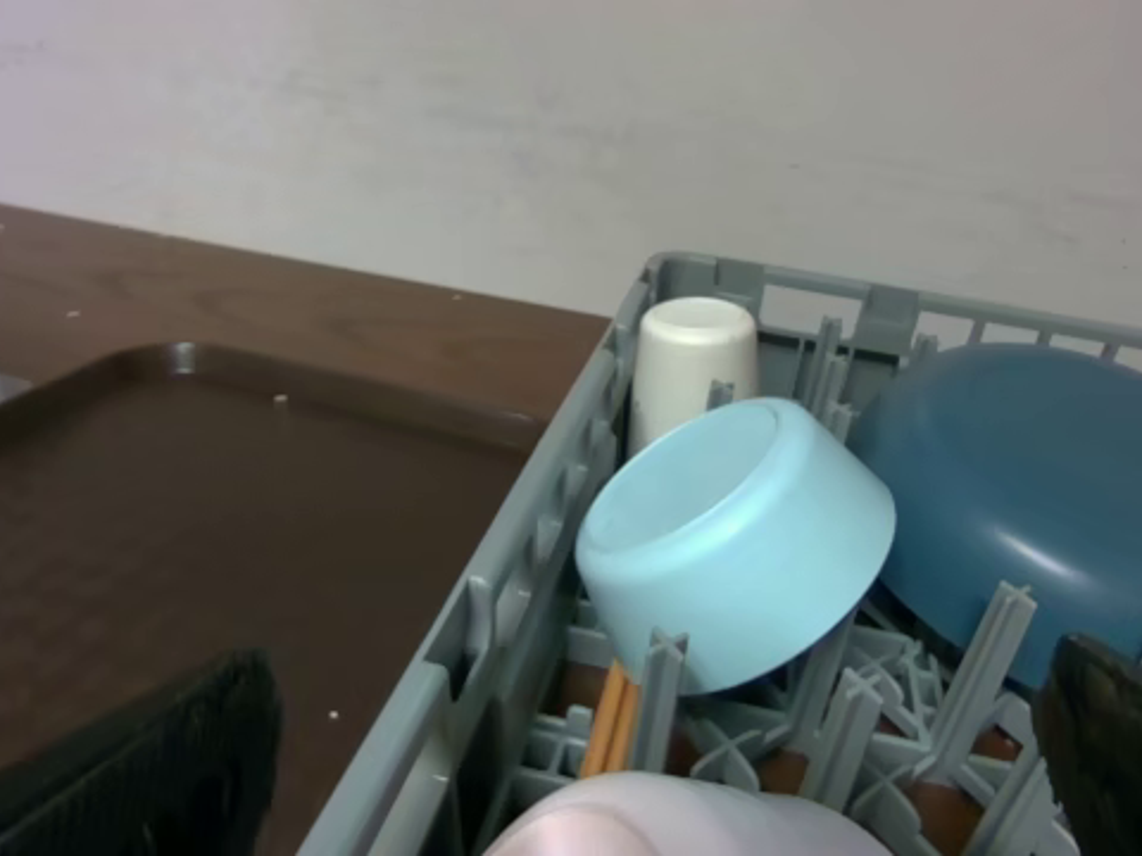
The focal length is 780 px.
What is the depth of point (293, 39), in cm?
58.8
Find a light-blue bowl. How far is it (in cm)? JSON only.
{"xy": [738, 524], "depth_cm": 23.3}
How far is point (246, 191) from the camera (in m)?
0.657
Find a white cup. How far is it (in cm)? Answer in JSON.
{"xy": [695, 348], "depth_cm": 35.9}
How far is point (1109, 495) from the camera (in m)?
0.289
